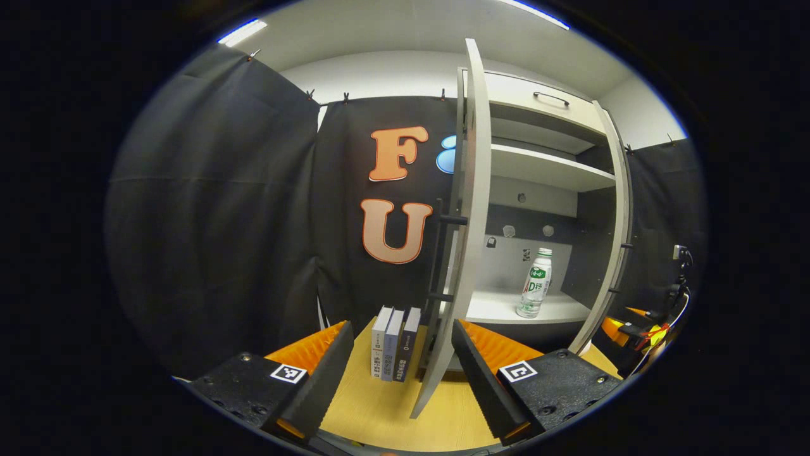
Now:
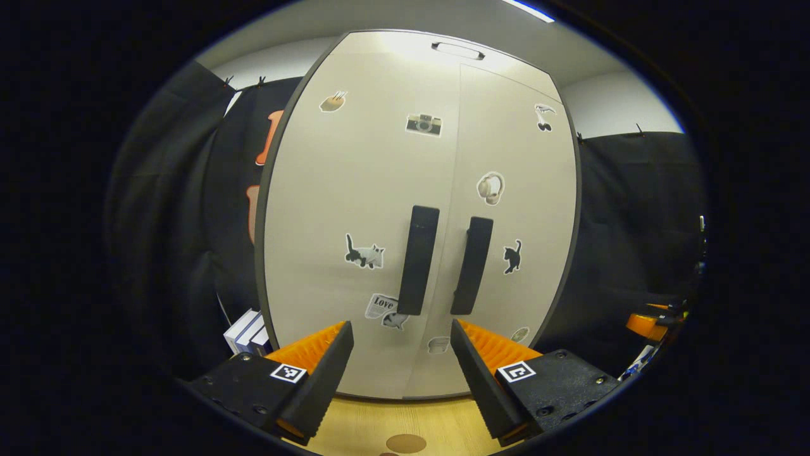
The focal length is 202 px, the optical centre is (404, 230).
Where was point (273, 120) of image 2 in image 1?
[377, 139]
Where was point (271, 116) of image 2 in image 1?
[374, 135]
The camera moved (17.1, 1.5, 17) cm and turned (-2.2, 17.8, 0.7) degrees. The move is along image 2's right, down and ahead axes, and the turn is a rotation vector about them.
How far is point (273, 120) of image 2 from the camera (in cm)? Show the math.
Match in image 1: (377, 139)
Lens distortion: too large to triangulate
Depth ≈ 63.7 cm
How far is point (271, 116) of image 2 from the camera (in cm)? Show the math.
Match in image 1: (374, 135)
Lens distortion: too large to triangulate
Depth ≈ 63.4 cm
